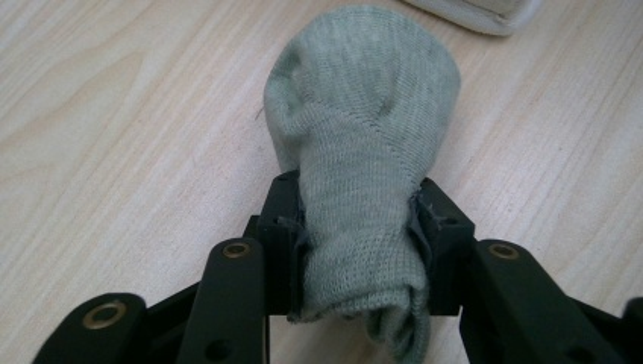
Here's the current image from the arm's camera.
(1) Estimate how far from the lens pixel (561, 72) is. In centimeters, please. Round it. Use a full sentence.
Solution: The estimated depth of pixel (561, 72) from the camera is 12 centimetres.
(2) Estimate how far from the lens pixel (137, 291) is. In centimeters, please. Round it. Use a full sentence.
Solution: The estimated depth of pixel (137, 291) from the camera is 11 centimetres.
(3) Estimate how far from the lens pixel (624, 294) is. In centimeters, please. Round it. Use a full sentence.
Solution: The estimated depth of pixel (624, 294) from the camera is 10 centimetres.
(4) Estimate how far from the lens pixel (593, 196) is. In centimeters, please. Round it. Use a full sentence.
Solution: The estimated depth of pixel (593, 196) from the camera is 11 centimetres.
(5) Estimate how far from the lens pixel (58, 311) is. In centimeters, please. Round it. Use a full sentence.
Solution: The estimated depth of pixel (58, 311) from the camera is 11 centimetres.
